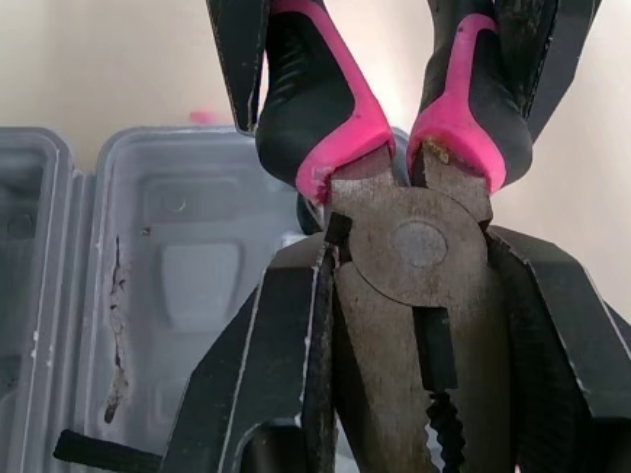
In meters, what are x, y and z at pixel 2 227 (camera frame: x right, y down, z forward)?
(-0.103, -0.003, 0.193)

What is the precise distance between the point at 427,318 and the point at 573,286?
0.067 feet

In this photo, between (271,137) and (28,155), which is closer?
(271,137)

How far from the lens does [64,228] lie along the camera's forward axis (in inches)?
7.09

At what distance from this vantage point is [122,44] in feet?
0.793

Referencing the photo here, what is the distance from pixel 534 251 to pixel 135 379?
0.134 metres

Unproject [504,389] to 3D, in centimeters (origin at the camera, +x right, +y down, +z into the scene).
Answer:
(2.5, 2.0, 7.4)

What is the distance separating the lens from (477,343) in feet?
0.251

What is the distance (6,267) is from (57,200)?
28 millimetres

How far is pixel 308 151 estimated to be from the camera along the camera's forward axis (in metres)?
0.089

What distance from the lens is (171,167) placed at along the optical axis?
0.698ft

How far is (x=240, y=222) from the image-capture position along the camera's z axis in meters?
0.203

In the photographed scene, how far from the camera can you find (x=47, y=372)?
166 millimetres

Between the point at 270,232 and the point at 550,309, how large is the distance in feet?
0.476

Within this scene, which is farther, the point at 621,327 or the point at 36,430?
the point at 36,430

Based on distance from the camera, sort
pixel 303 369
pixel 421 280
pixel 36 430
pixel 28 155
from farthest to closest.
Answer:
pixel 28 155 → pixel 36 430 → pixel 421 280 → pixel 303 369

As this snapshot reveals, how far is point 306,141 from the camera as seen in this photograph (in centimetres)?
8.9

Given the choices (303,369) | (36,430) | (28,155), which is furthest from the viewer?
(28,155)

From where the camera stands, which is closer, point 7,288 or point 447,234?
point 447,234

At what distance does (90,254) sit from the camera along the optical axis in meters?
0.180

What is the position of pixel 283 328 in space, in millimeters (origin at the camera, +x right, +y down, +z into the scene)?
(-4, 11, 68)

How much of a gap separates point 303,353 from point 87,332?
12.6 centimetres

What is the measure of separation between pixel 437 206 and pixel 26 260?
0.152m
